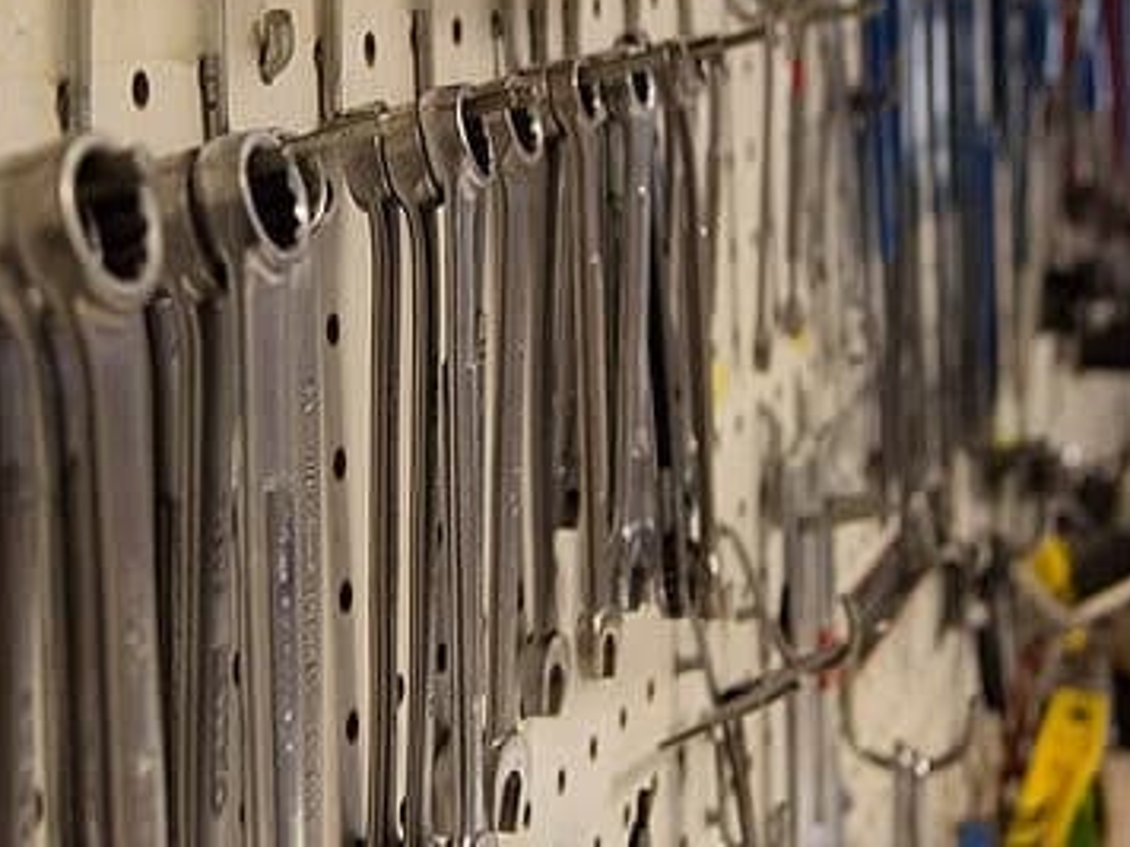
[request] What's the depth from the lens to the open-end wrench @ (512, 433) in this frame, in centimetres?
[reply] 77.1 centimetres.
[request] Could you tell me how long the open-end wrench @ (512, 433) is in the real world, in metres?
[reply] 0.157 metres.
